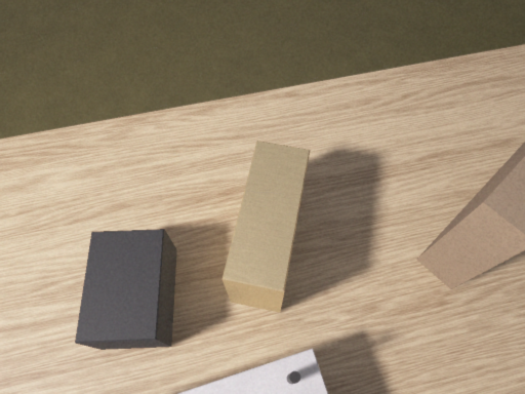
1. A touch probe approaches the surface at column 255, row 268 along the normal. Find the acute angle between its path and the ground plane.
Around 90°.
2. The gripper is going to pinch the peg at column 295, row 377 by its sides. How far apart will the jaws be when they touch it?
Around 6 millimeters.
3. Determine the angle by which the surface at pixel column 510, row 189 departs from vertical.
Around 90°.
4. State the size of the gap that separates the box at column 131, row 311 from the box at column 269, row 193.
Around 39 millimeters.
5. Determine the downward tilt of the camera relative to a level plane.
Around 65°.
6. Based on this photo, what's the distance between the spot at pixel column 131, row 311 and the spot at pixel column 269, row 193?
Around 107 millimeters.
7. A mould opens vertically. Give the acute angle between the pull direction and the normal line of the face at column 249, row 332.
Around 0°.
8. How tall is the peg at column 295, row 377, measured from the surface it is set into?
Around 27 millimeters.
